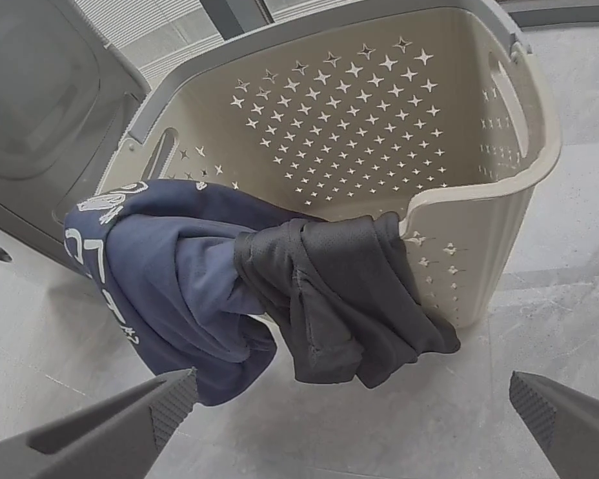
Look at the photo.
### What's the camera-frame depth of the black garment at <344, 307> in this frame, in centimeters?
22.7

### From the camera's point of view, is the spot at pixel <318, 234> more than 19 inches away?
No.

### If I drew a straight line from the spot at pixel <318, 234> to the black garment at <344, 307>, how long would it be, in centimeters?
5.6

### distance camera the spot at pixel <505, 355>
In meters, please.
0.391

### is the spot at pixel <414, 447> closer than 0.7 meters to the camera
Yes.

